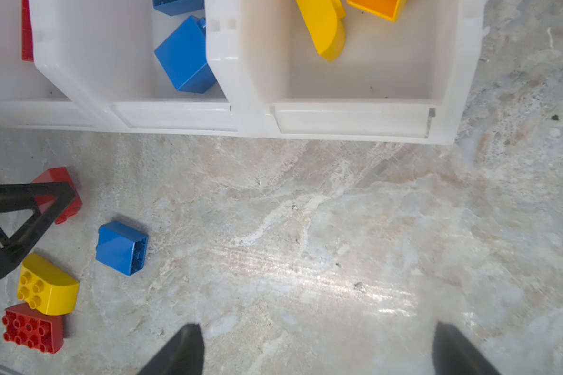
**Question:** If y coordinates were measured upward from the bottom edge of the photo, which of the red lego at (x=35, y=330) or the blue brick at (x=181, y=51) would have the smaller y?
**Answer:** the red lego

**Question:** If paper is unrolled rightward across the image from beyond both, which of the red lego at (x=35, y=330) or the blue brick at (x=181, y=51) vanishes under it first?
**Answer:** the red lego

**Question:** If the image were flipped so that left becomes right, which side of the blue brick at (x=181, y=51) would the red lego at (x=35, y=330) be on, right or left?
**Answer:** right

